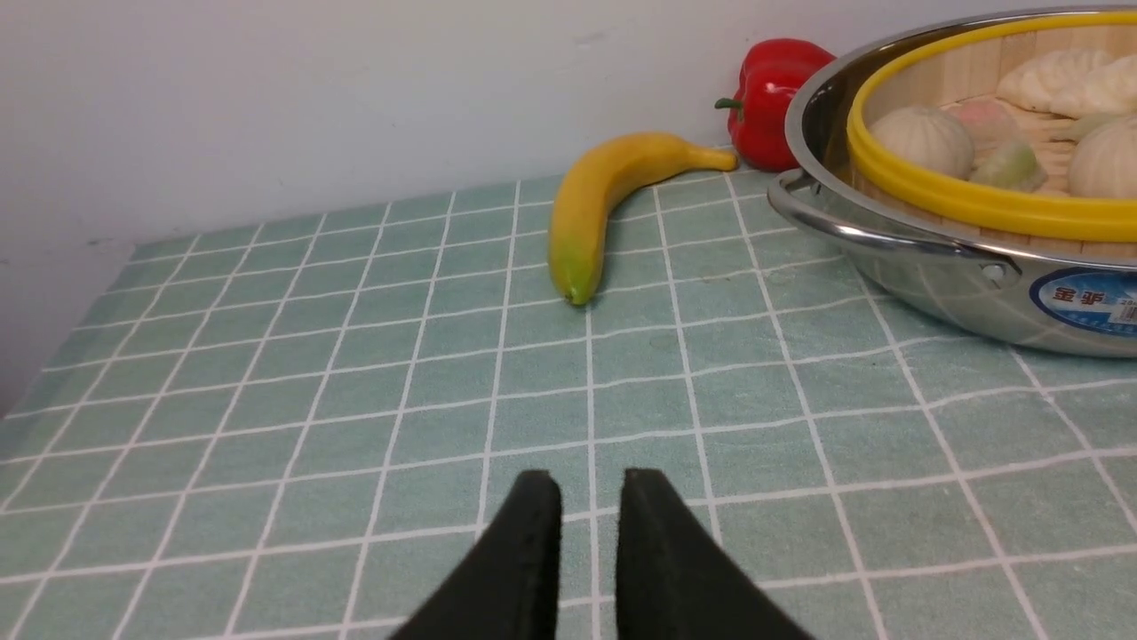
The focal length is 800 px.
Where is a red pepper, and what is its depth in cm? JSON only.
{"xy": [783, 60], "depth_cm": 48.3}
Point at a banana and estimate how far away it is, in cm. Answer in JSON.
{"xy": [633, 161], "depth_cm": 50.1}
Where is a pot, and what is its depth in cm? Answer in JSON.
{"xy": [1044, 300], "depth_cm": 30.9}
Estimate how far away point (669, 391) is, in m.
0.364
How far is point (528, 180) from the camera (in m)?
0.557
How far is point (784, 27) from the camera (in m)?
0.509
